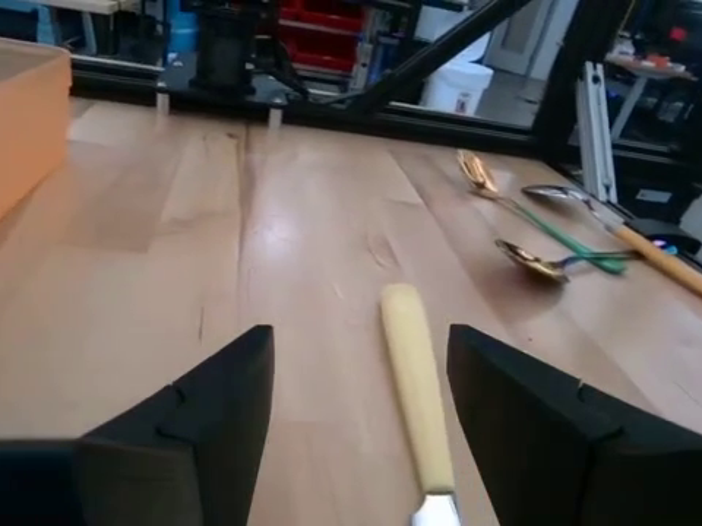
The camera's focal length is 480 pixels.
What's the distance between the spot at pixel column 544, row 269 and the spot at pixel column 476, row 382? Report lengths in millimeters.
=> 215 millimeters
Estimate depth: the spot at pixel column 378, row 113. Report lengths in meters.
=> 0.50 meters
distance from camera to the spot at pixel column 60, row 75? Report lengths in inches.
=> 11 inches
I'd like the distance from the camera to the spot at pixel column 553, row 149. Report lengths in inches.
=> 21 inches
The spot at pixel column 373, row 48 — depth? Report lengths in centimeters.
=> 334 centimeters
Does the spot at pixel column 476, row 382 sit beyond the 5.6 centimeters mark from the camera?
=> Yep
